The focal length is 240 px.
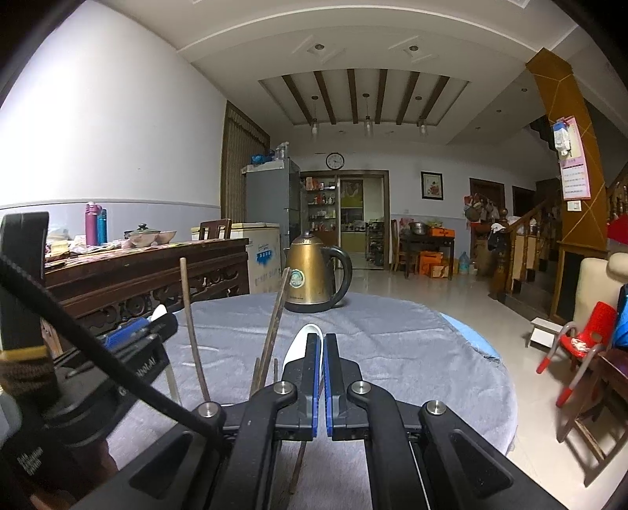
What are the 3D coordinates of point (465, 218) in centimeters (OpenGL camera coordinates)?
(307.5, 122.2, -425.5)

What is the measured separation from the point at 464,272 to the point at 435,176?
203.0cm

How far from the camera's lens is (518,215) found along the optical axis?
3942 mm

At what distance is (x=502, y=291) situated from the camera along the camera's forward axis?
2.475 meters

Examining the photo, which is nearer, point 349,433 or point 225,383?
point 349,433

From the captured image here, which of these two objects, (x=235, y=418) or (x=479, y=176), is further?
(x=479, y=176)

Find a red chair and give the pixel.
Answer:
(580, 341)

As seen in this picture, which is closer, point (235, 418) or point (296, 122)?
point (235, 418)

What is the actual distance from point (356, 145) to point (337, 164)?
57.8 centimetres

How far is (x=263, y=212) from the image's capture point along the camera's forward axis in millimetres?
3127

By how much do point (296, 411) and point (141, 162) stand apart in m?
2.077

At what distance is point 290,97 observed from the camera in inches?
107.44

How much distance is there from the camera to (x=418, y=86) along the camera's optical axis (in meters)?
2.228

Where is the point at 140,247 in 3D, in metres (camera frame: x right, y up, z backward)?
(-0.748, 0.124, -0.810)

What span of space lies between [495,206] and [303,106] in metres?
4.357

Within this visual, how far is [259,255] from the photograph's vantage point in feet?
7.468

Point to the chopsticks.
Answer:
(190, 326)

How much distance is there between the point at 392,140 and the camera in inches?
165.67

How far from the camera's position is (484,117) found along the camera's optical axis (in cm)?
271.4
